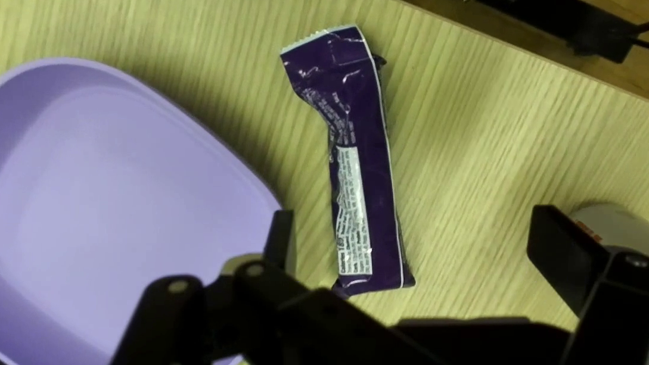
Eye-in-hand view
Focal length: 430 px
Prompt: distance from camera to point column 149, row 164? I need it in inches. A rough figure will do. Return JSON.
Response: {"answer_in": 10}

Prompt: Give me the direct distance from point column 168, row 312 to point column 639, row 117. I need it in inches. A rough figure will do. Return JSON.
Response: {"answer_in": 9}

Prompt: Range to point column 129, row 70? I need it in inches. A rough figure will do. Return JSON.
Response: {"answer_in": 9}

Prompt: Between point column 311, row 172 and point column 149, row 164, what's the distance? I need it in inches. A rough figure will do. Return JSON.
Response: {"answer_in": 4}

